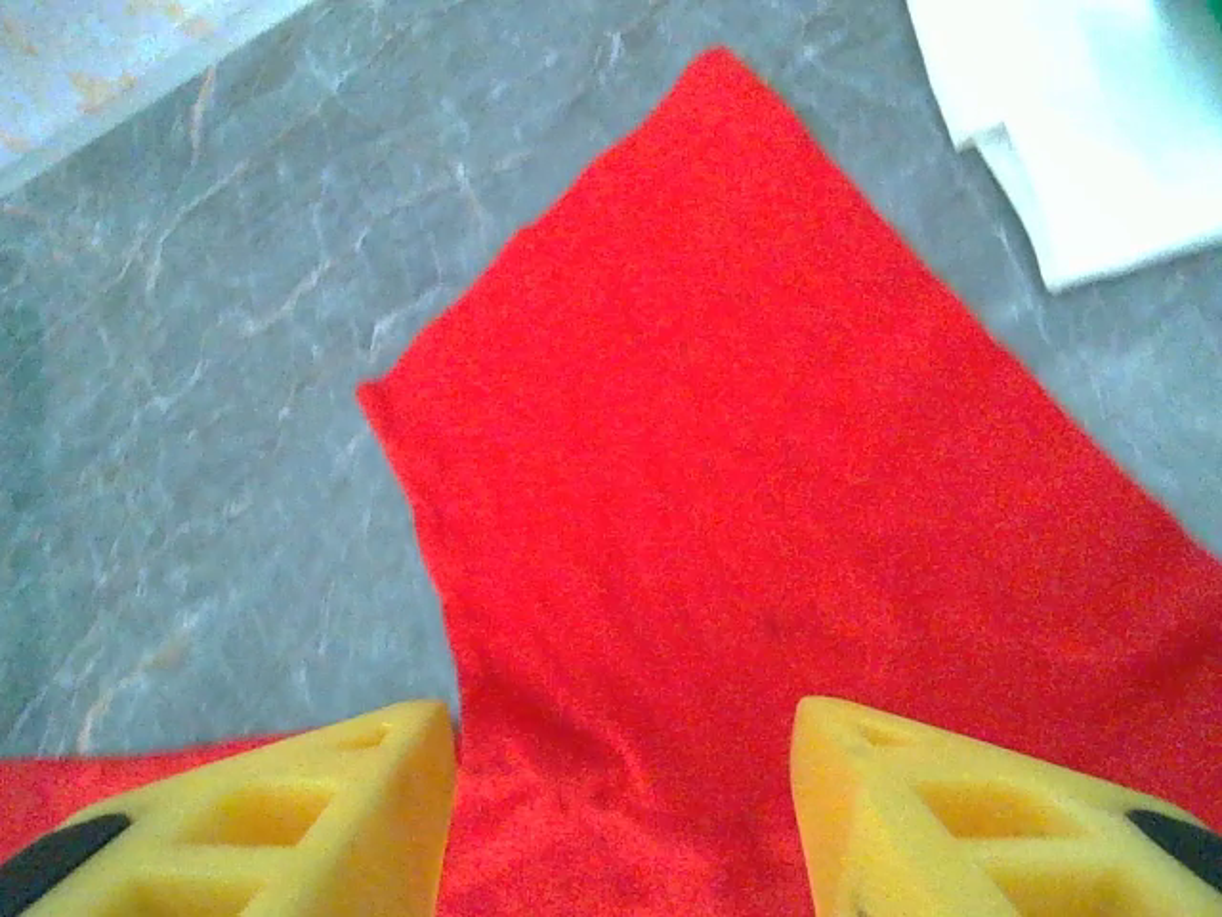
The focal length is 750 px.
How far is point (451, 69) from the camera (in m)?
0.27
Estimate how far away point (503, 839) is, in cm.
22.4
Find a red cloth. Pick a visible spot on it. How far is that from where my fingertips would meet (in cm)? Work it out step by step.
Where the fingertips would meet: at (621, 733), depth ≈ 9.3 cm
Red cloth: at (722, 469), depth ≈ 20.9 cm
Forward = object depth - fingertip depth = 20.9 - 9.3 = 11.6 cm
Right of the fingertips ≈ 2.9 cm
Down from the fingertips ≈ -3.1 cm
Straight-line distance = sqrt(forward^2 + right^2 + down^2) = sqrt(11.6^2 + 2.9^2 + (-3.1)^2) = 12.4 cm
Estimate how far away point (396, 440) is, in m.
0.26
